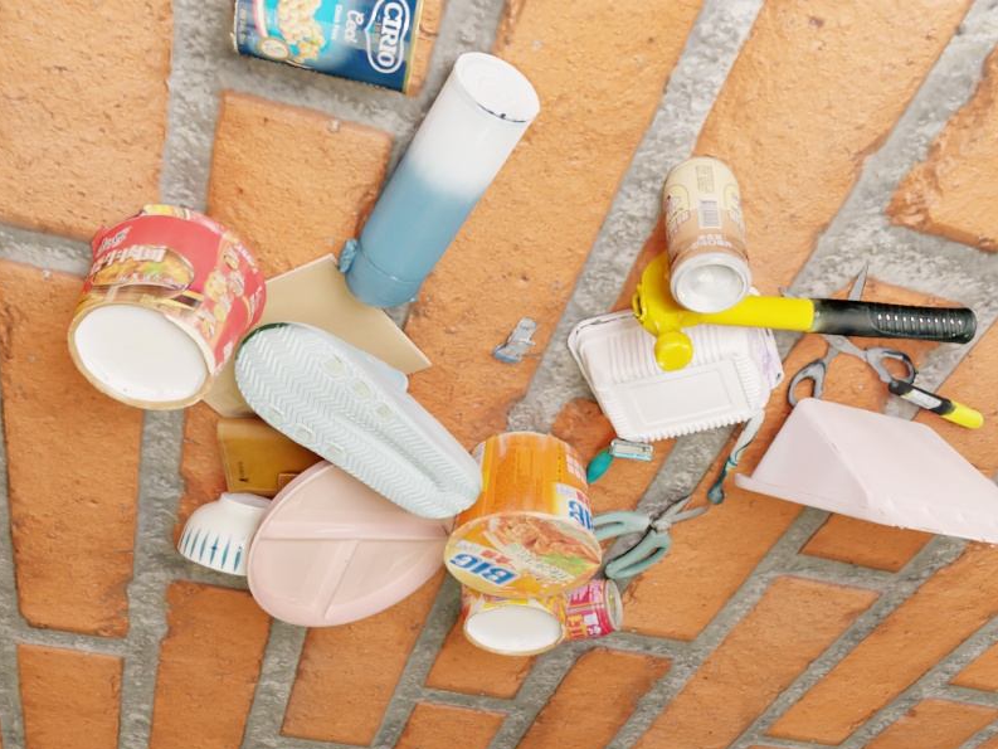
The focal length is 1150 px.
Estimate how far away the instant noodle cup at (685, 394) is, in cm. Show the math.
Opposite edges: (587, 385), (775, 344)
Physical size ≈ 16.9 cm
Apparent size = √((775 - 587)² + (385 - 344)²) = 192 px
Distance = focal length · physical size / apparent size = 1150 · 16.9 / 192 = 101.2 cm
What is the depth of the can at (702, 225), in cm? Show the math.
Opposite edges: (696, 156), (714, 313)
Physical size ≈ 11.6 cm
Apparent size = √((714 - 696)² + (313 - 156)²) = 158 px
Distance = focal length · physical size / apparent size = 1150 · 11.6 / 158 = 84.4 cm
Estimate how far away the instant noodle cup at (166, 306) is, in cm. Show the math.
Opposite edges: (166, 204), (166, 410)
Physical size ≈ 16.1 cm
Apparent size = 410 - 204 = 206 px
Distance = focal length · physical size / apparent size = 1150 · 16.1 / 206 = 89.9 cm
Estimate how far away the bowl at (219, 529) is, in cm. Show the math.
Opposite edges: (245, 493), (217, 571)
Physical size ≈ 8.4 cm
Apparent size = √((245 - 217)² + (571 - 493)²) = 83 px
Distance = focal length · physical size / apparent size = 1150 · 8.4 / 83 = 116.4 cm
